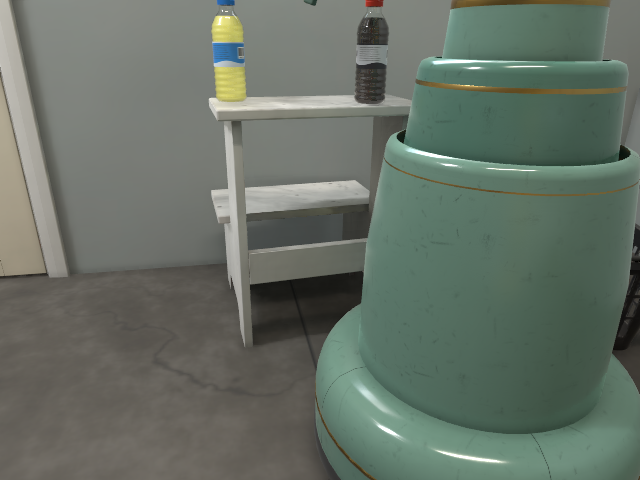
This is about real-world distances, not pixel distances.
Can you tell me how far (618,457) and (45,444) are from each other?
82.7 centimetres

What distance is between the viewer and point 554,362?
532 mm

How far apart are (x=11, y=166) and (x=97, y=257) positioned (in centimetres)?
30.9

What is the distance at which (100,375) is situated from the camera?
0.931 m

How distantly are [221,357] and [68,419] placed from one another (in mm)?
291

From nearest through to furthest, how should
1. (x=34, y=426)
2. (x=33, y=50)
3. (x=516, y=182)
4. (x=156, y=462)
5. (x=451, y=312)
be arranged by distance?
(x=516, y=182) < (x=451, y=312) < (x=156, y=462) < (x=34, y=426) < (x=33, y=50)

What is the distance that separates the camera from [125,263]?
1.347 metres

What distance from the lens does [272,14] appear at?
1176mm

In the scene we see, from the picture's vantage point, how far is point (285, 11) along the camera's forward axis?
118.0cm

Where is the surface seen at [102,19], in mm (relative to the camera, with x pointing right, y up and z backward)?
(-509, 516, -1111)

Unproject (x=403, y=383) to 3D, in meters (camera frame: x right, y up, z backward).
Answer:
(0.107, -0.183, -0.606)

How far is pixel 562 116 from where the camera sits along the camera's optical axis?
477mm

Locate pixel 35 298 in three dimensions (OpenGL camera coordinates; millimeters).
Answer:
(-720, -148, -1203)

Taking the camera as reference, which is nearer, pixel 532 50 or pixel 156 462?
pixel 532 50

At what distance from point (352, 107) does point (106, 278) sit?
85.7cm

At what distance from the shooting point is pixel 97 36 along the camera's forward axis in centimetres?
112.2

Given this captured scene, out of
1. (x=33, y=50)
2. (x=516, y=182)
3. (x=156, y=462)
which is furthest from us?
(x=33, y=50)

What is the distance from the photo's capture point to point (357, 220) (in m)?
1.228

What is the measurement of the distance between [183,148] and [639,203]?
1.378 meters

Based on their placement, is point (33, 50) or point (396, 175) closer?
point (396, 175)

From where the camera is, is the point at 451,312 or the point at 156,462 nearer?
the point at 451,312

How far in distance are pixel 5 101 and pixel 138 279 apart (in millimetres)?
535

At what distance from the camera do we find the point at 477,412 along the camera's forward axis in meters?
0.562
